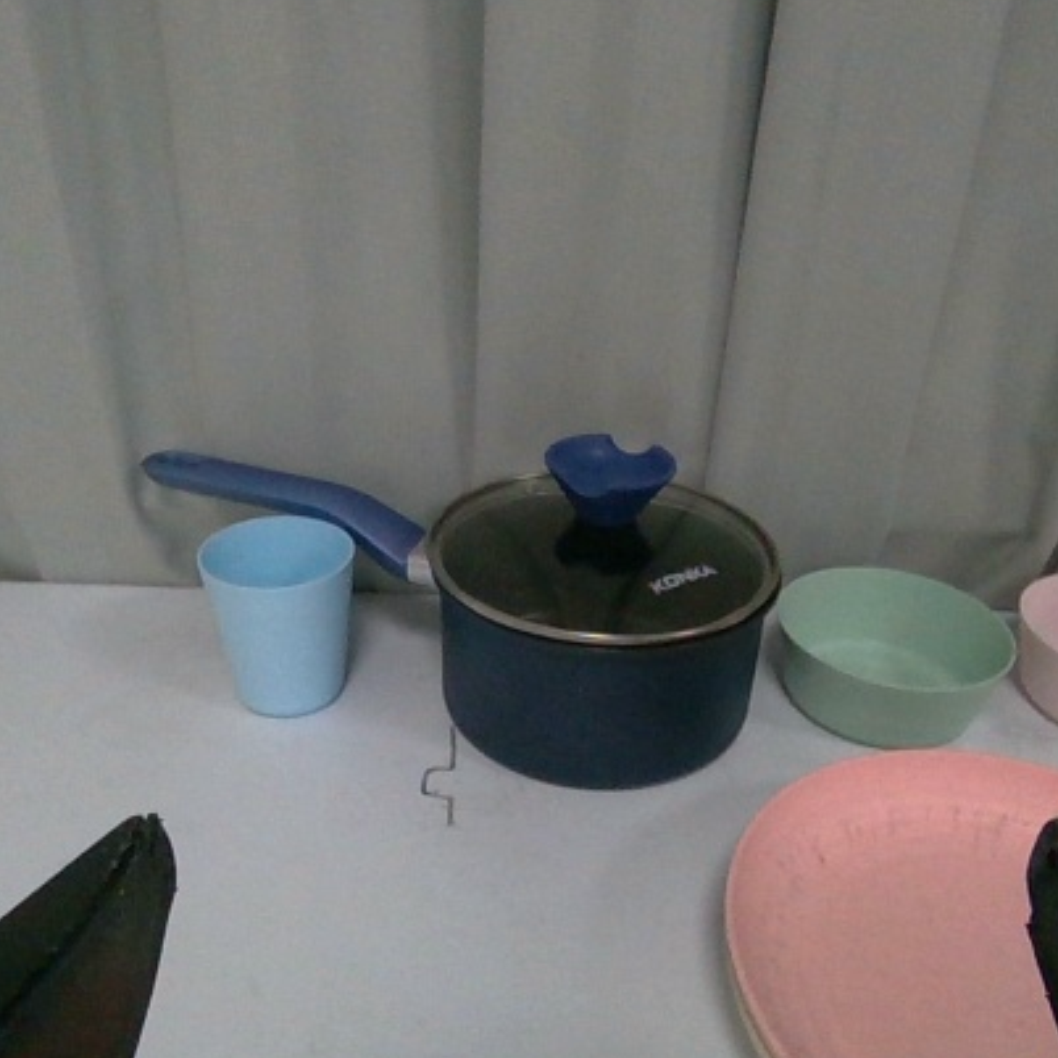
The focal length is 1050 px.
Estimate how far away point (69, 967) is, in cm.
8.0
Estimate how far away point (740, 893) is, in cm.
40.3
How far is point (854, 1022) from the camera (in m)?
0.378
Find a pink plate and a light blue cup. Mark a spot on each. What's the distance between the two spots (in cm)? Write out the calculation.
Pink plate: pixel (890, 990), depth ≈ 39.1 cm
Light blue cup: pixel (282, 648), depth ≈ 51.5 cm
Difference across the image ≈ 27.9 cm
Depth difference = 51.5 − 39.1 = 12.4 cm
Total distance = √(difference across the image² + depth difference²) = √(27.9² + 12.4²) = 30.5 cm
